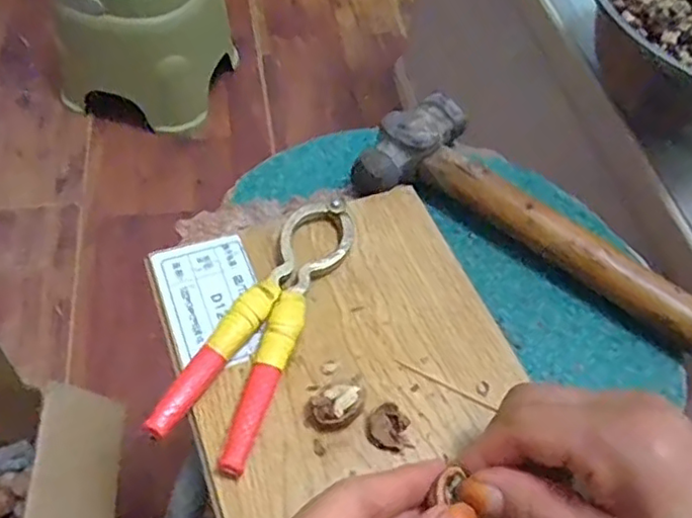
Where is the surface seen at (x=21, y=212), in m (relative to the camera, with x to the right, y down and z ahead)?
(-0.485, -0.069, 0.938)

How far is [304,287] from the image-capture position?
33.4 cm

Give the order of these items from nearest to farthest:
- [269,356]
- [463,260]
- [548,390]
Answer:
[548,390] < [269,356] < [463,260]

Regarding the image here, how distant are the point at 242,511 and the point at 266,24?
1172mm

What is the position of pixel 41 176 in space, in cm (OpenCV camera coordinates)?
(-48.7, -13.2, 100.5)

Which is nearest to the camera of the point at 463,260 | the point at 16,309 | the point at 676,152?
the point at 463,260

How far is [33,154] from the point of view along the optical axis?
1.031m

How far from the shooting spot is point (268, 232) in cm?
36.6

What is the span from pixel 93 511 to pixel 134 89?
26.48 inches

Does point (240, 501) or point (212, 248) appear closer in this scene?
point (240, 501)

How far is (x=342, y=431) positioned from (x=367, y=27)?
1.142 meters

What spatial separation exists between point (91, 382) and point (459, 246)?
0.596m

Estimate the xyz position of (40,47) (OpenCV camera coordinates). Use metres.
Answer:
(-0.557, -0.387, 1.146)

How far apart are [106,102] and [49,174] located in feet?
0.488

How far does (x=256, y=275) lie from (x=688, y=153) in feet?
1.012

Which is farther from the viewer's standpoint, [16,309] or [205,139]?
[205,139]

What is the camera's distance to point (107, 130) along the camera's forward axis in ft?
3.435

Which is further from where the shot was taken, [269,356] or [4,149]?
[4,149]

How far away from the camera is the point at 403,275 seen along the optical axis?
14.08 inches

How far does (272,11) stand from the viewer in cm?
131.4

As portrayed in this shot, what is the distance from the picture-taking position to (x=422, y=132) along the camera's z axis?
0.399 m

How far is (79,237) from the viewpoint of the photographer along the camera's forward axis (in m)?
0.919

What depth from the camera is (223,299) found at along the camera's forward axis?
1.103 ft
